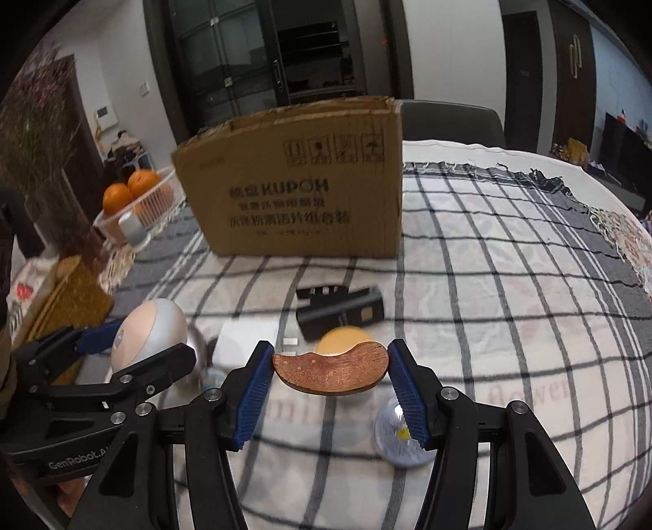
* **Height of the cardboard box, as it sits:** 15.1 centimeters
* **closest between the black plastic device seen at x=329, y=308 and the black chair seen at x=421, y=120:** The black plastic device
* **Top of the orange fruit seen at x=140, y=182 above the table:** 11.4 centimeters
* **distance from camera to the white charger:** 19.0 centimeters
